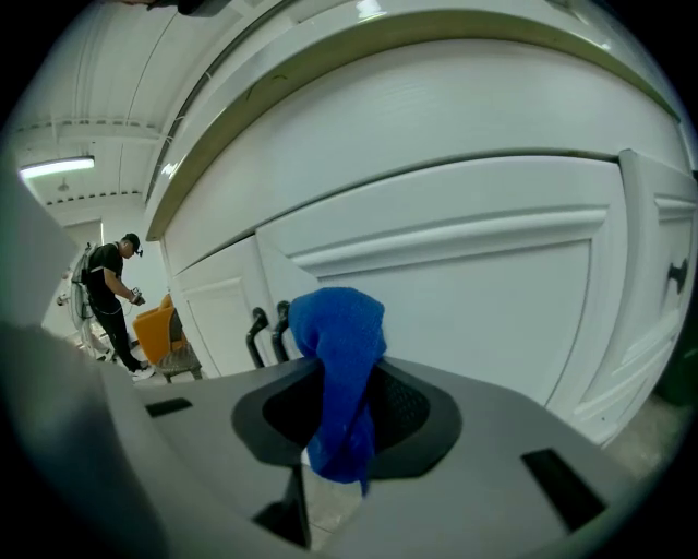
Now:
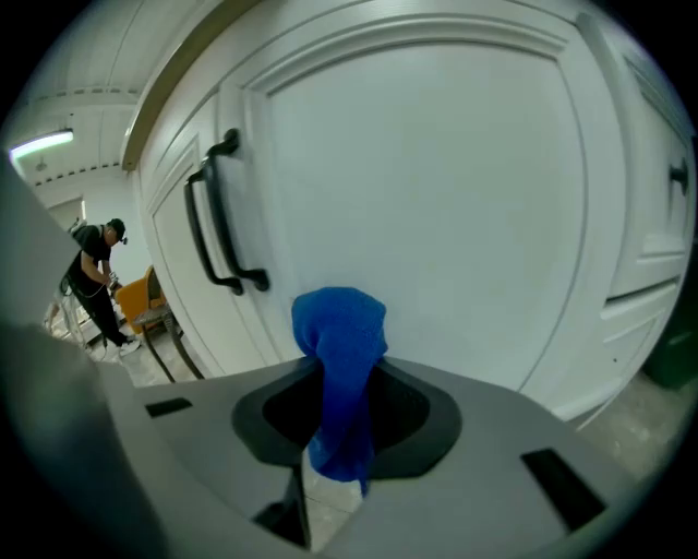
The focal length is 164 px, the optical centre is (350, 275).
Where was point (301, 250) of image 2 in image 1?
hidden
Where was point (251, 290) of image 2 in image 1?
hidden
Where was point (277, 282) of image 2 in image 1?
hidden
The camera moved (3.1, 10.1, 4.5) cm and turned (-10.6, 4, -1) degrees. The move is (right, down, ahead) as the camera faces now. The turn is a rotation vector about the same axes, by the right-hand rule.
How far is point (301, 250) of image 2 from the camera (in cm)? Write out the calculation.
In image 1: hidden, so can't triangulate
Depth by eye ≈ 10.4 cm
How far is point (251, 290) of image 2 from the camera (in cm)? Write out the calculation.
In image 1: hidden, so can't triangulate
Depth by eye ≈ 13.3 cm
